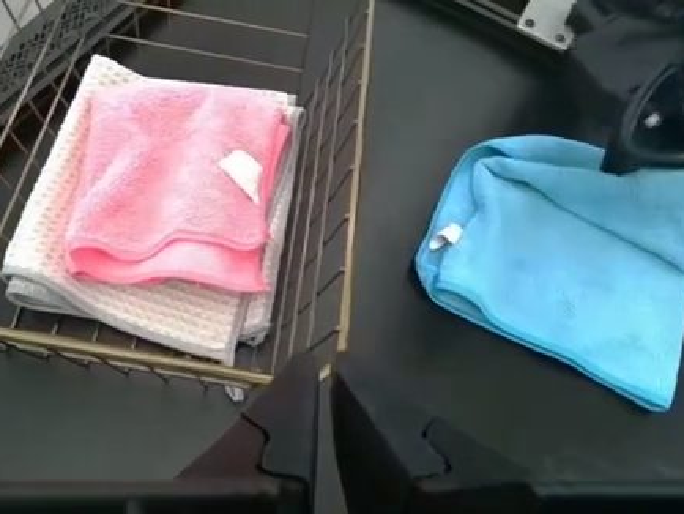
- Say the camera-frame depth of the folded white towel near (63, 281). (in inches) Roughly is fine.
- 12in
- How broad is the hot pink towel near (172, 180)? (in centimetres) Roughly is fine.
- 12cm
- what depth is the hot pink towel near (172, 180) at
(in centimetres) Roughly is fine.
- 33cm
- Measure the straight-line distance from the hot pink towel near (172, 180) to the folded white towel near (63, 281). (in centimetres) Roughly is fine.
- 9cm
